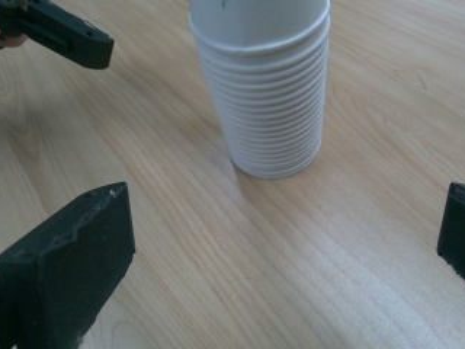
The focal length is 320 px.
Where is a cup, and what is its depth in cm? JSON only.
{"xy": [260, 37], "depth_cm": 13.7}
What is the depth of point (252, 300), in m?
0.186
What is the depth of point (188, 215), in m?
0.222
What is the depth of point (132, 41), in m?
0.352
